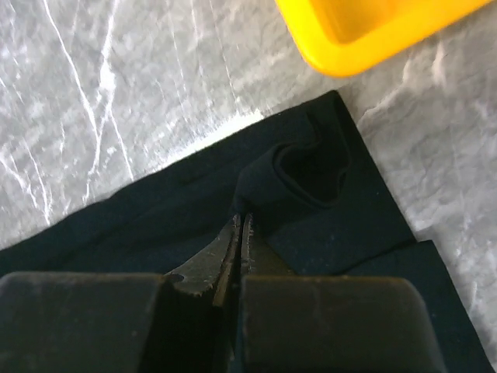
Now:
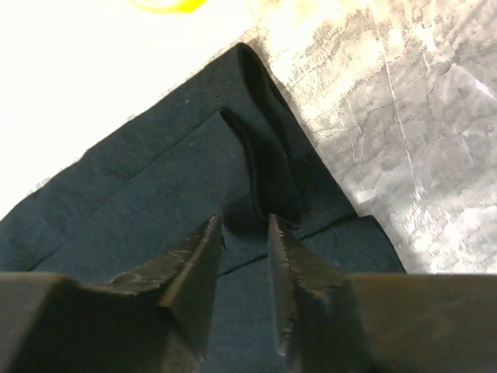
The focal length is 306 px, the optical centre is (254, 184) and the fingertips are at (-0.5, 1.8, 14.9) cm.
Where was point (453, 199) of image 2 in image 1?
[493, 229]
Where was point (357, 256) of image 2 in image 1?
[414, 276]
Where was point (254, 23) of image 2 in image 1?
[349, 84]
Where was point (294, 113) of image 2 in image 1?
[372, 155]
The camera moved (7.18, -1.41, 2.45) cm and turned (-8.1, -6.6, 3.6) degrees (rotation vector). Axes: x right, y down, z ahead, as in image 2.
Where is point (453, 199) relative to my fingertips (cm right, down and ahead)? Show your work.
Match in image 1: (493, 229)
Lens distortion: small
Without the rotation = (493, 229) rotated by (8.1, 6.6, -3.6) degrees = (555, 170)
Shift in x = 555 - 453 = 102 px
Pixels from centre = 555 - 254 = 301 px
Depth = (focal length × move right - pixels from centre × move ahead) / shift = (306 × 7.18 - 301 × 2.45) / 102 = (2197.08 - 737.45) / 102 = 1459.63 / 102 = 14.3 cm
Right of the camera = (x - centre x) × depth / focal length = (453 - 254) × 14.3 / 306 = 9.3 cm
Down from the camera = (y - centre y) × depth / focal length = (199 - 184) × 14.3 / 306 = 0.7 cm
Offset = (right, down, depth) - fingertips = (9.3, 0.7, 14.3) - (-0.5, 1.8, 14.9) = (9.8, -1.1, -0.6) cm
Between the fingers? no
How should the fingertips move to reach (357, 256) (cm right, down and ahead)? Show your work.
Match in image 1: (414, 276)
Lens distortion: small
Without the rotation = (414, 276) rotated by (8.1, 6.6, -3.6) degrees = (461, 224)
Shift in x = 461 - 357 = 104 px
Pixels from centre = 461 - 254 = 207 px
Depth = (focal length × move right - pixels from centre × move ahead) / shift = (306 × 7.18 - 207 × 2.45) / 104 = (2197.08 - 507.15) / 104 = 1689.93 / 104 = 16.2 cm
Right of the camera = (x - centre x) × depth / focal length = (357 - 254) × 16.2 / 306 = 5.5 cm
Down from the camera = (y - centre y) × depth / focal length = (256 - 184) × 16.2 / 306 = 3.8 cm
Offset = (right, down, depth) - fingertips = (5.5, 3.8, 16.2) - (-0.5, 1.8, 14.9) = (6.0, 2.0, 1.3) cm
Between the fingers? no
